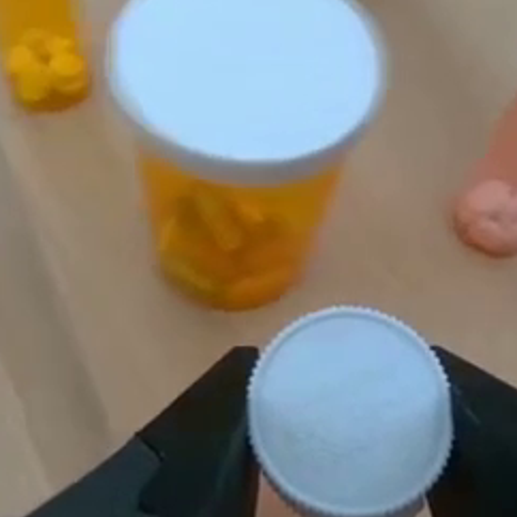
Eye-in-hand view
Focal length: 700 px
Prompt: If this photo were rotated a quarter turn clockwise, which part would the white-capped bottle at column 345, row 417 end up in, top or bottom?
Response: Bottom

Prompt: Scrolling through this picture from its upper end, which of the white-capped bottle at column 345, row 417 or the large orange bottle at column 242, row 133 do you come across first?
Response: The large orange bottle

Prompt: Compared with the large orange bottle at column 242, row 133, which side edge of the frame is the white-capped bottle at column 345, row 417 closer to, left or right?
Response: Right

